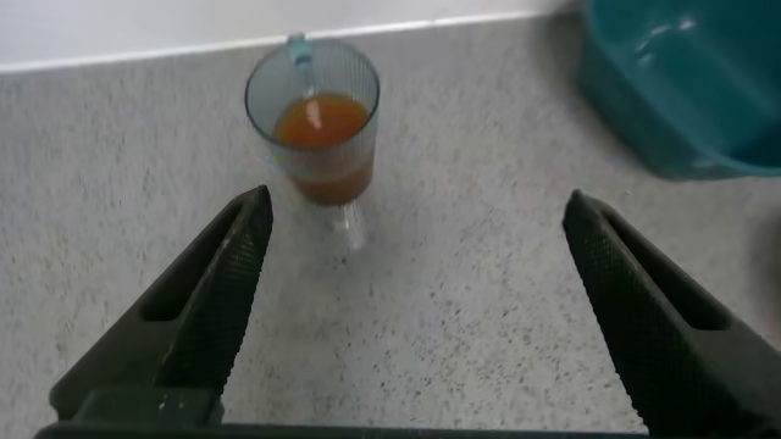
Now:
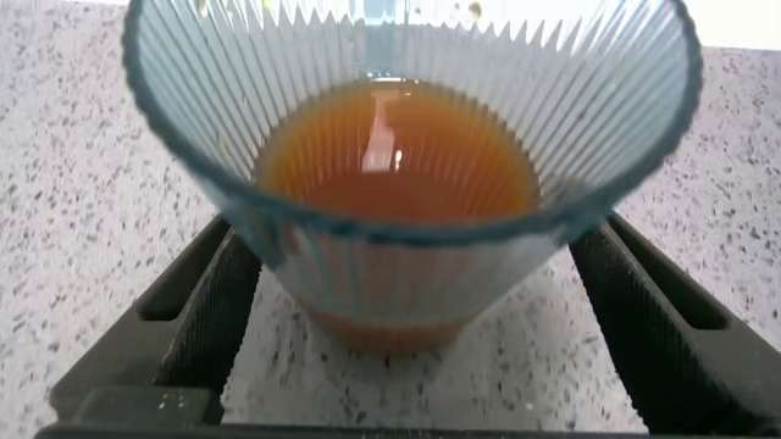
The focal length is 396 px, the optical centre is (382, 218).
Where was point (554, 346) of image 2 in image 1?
[407, 188]
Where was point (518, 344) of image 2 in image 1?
[392, 190]
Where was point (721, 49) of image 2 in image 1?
[496, 22]
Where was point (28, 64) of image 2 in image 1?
[119, 103]
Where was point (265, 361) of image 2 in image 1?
[290, 216]
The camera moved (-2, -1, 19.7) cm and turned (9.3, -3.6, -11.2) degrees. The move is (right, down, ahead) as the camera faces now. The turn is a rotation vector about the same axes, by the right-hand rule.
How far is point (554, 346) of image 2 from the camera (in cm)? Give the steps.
In image 1: (407, 188)
Lens distortion: small
Corrected for the turn = (407, 188) rotated by (-9.3, 3.6, 11.2) degrees = (431, 260)
Disparity in x = 431 - 554 = -123 px
Pixels from centre = 431 - 382 = 49 px
Depth = (focal length * move right - pixels from centre * move ahead) / disparity = (396 * (-2) - 49 * 19.7) / (-123) = (-792 - 965.3) / (-123) = -1757.3 / (-123) = 14.3 cm
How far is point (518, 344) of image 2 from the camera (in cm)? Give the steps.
In image 1: (392, 190)
Lens distortion: small
Corrected for the turn = (392, 190) rotated by (-9.3, 3.6, 11.2) degrees = (416, 259)
Disparity in x = 416 - 518 = -102 px
Pixels from centre = 416 - 382 = 34 px
Depth = (focal length * move right - pixels from centre * move ahead) / disparity = (396 * (-2) - 34 * 19.7) / (-102) = (-792 - 669.8) / (-102) = -1461.8 / (-102) = 14.3 cm
